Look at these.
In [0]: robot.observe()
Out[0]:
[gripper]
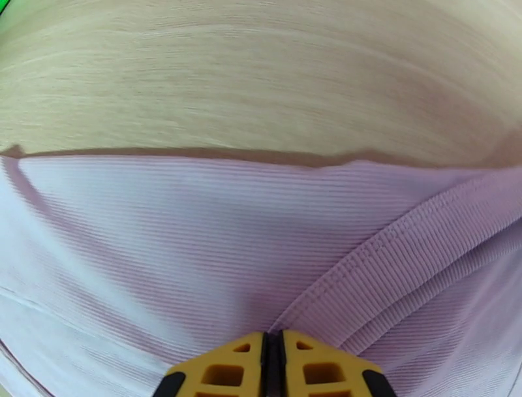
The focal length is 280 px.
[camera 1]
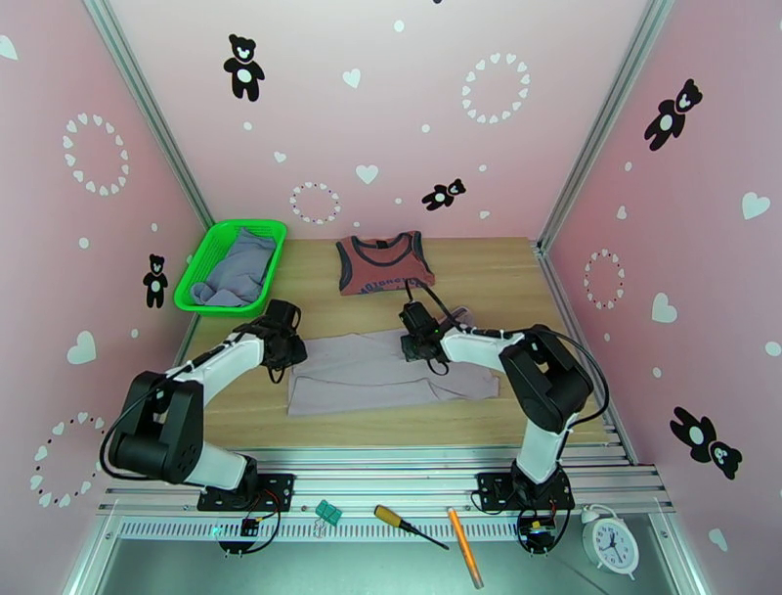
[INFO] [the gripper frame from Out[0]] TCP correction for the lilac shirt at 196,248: 28 mm to the left / 28 mm up
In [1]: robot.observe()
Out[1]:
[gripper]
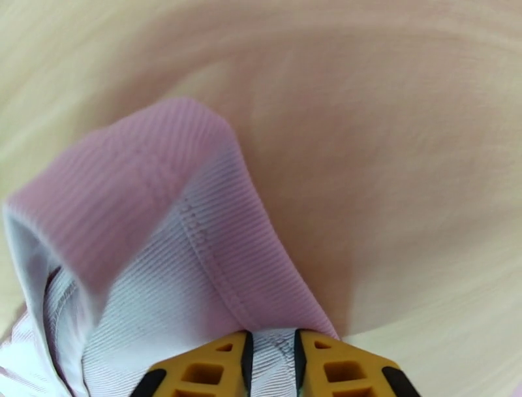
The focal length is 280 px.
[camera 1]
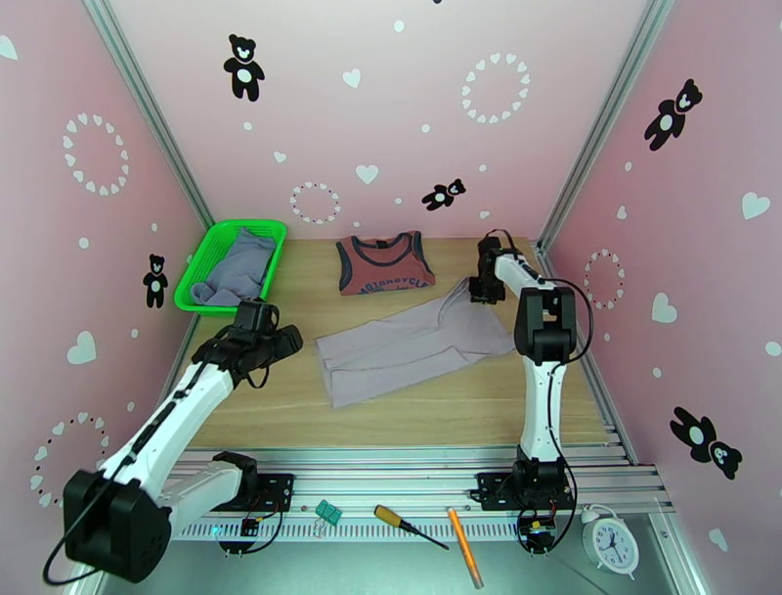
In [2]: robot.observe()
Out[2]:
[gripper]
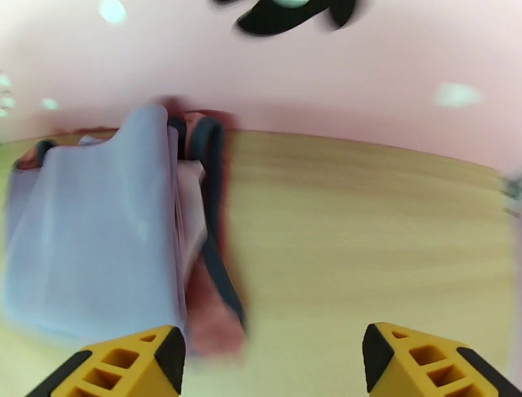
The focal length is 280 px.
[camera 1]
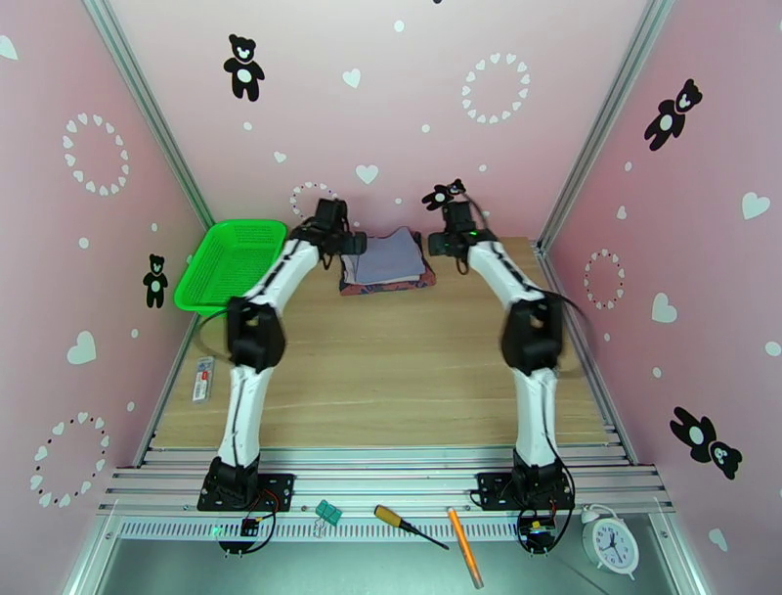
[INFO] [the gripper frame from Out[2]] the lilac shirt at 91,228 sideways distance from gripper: 160 mm to the left
